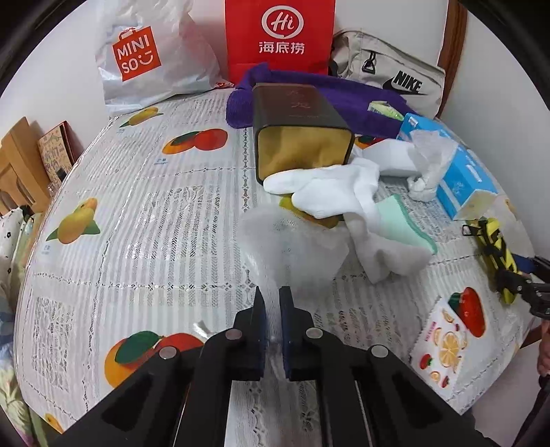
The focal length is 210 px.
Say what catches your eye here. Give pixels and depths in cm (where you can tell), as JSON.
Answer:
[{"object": "red paper bag", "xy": [278, 38]}, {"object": "tipped-over dark tin", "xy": [299, 137], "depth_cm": 14.7}, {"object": "clear plastic bag", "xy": [292, 248]}, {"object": "Miniso bag", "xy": [151, 58]}, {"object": "purple towel", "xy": [343, 99], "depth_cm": 33.5}, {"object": "mint cloth", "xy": [402, 220]}]

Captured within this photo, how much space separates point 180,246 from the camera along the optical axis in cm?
14.7

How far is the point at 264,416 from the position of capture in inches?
3.52

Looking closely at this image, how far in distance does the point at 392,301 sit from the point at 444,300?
58 millimetres

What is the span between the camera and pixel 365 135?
0.848 feet

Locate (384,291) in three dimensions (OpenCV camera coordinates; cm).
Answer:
(8.2, 3.8, 13.4)

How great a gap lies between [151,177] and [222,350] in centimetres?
19.5

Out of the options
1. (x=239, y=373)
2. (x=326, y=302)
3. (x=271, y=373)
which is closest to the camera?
(x=239, y=373)

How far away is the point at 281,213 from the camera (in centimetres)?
16.4

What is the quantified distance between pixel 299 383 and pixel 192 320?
0.076 meters

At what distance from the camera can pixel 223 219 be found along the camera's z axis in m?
0.163

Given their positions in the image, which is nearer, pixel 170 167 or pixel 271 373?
pixel 271 373

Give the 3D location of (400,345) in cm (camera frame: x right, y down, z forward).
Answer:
(8.9, 7.3, 11.2)

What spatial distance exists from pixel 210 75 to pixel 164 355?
18.01 inches

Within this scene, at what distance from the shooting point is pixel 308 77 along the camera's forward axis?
34.5cm

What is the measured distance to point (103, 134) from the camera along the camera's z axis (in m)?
0.260

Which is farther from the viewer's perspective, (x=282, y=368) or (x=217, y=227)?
(x=217, y=227)

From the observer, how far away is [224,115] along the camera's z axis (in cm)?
26.8
